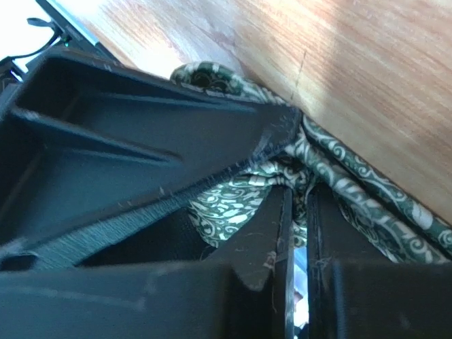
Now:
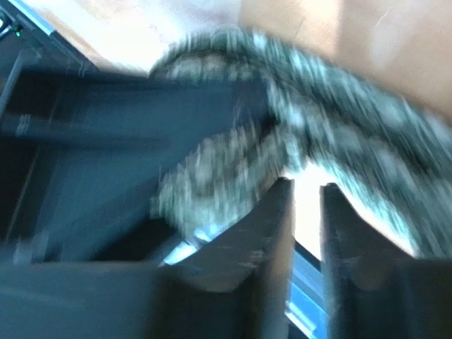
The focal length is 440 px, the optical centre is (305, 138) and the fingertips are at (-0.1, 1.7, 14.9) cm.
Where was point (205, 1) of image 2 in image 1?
[213, 22]
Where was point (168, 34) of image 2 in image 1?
[187, 53]
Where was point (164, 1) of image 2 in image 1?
[178, 20]
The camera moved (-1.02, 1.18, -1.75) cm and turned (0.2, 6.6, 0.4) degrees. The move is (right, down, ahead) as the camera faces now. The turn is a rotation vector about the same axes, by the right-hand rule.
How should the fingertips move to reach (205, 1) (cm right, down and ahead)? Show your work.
Match in image 1: (213, 22)
Lens distortion: small
Without the rotation = (213, 22) rotated by (-0.2, -6.6, -0.4) degrees = (158, 21)
Parallax in x = 158 - 205 = -47 px
Pixels from centre = 158 - 305 = -147 px
Depth = (focal length * move right - pixels from centre * move ahead) / parallax = (440 * (-1.02) - (-147) * (-1.75)) / (-47) = (-448.8 - 257.25) / (-47) = -706.05 / (-47) = 15.0 cm
Right of the camera = (x - centre x) * depth / focal length = (205 - 305) * 15.0 / 440 = -3.4 cm
Down from the camera = (y - centre y) * depth / focal length = (1 - 138) * 15.0 / 440 = -4.7 cm
Offset = (right, down, depth) - fingertips = (-3.4, -4.7, 15.0) - (-0.1, 1.7, 14.9) = (-3.3, -6.4, 0.1) cm
Would closing now pinch that exact spot? no
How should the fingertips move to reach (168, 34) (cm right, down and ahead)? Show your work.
Match in image 1: (187, 53)
Lens distortion: small
Without the rotation = (187, 53) rotated by (-0.2, -6.6, -0.4) degrees = (130, 52)
Parallax in x = 130 - 168 = -38 px
Pixels from centre = 130 - 305 = -175 px
Depth = (focal length * move right - pixels from centre * move ahead) / parallax = (440 * (-1.02) - (-175) * (-1.75)) / (-38) = (-448.8 - 306.25) / (-38) = -755.05 / (-38) = 19.9 cm
Right of the camera = (x - centre x) * depth / focal length = (168 - 305) * 19.9 / 440 = -6.2 cm
Down from the camera = (y - centre y) * depth / focal length = (34 - 138) * 19.9 / 440 = -4.7 cm
Offset = (right, down, depth) - fingertips = (-6.2, -4.7, 19.9) - (-0.1, 1.7, 14.9) = (-6.1, -6.4, 5.0) cm
Would closing now pinch that exact spot? no
